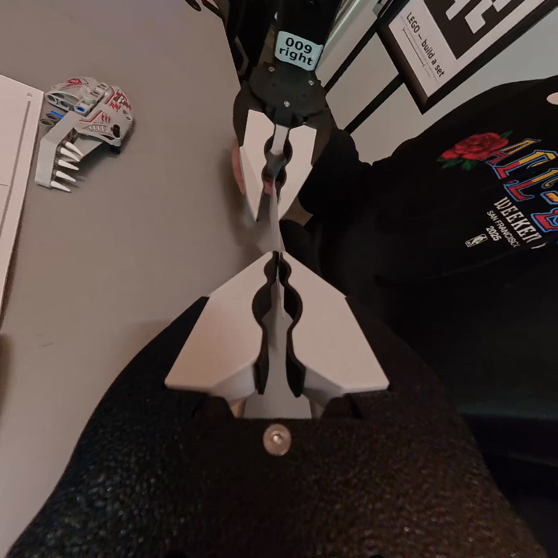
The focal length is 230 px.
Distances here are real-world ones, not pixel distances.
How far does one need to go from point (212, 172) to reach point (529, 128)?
336mm

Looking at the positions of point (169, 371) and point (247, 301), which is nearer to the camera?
point (169, 371)

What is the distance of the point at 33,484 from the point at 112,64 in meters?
0.357

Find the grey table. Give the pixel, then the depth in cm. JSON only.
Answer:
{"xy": [135, 271], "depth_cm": 18.5}

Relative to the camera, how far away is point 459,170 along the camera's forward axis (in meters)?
0.258

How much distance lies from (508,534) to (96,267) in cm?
22.1

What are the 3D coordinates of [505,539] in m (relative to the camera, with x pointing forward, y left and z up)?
(0.041, -0.039, -0.045)

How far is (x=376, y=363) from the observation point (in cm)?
7.1

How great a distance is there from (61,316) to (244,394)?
148mm

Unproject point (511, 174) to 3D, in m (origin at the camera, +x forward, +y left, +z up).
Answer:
(0.225, -0.224, 0.101)

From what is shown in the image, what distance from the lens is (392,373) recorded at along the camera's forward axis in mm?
68

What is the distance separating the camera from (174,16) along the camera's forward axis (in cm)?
35.0

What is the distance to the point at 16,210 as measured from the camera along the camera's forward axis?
15.1 centimetres

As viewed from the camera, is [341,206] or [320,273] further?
[341,206]

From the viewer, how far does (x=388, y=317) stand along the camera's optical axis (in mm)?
250

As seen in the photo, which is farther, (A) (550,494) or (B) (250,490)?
(A) (550,494)

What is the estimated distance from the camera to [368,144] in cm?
219.9

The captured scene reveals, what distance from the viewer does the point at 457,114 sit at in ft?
0.995
